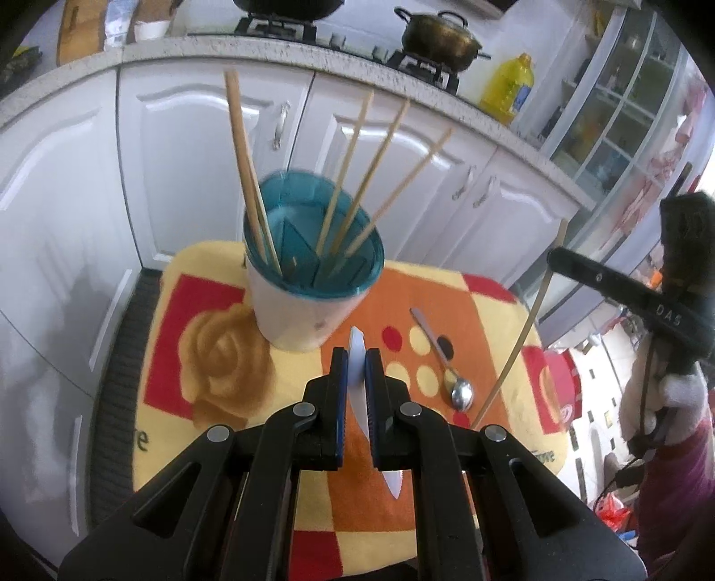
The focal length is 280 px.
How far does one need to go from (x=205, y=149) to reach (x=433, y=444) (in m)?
0.66

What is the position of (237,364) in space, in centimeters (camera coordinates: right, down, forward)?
(-11.7, 7.3, 25.2)

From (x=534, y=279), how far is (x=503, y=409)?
0.81 m

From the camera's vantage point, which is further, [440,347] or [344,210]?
[440,347]

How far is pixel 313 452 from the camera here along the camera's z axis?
65 millimetres

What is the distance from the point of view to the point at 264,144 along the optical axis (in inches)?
19.86

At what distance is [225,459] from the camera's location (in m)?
0.06

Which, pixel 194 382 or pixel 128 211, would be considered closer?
pixel 194 382

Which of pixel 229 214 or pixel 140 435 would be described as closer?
pixel 140 435

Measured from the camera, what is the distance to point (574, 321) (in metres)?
0.71

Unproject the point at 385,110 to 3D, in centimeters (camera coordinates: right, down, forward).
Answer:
(6.5, -36.9, 46.9)

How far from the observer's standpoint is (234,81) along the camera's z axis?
0.11 metres

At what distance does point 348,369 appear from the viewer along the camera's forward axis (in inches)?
4.57

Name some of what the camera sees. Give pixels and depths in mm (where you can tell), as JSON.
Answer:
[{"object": "metal spoon", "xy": [447, 362], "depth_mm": 339}, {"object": "patterned cloth", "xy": [201, 358], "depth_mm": 241}, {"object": "teal insert", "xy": [309, 286]}, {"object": "white plastic knife", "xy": [358, 380]}, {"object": "glass-door cupboard", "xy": [626, 112]}, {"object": "yellow oil bottle", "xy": [510, 85], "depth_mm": 705}]

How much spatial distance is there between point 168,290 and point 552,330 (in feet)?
3.56

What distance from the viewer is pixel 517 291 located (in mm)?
991

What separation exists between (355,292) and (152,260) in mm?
837

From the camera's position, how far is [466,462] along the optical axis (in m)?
0.06
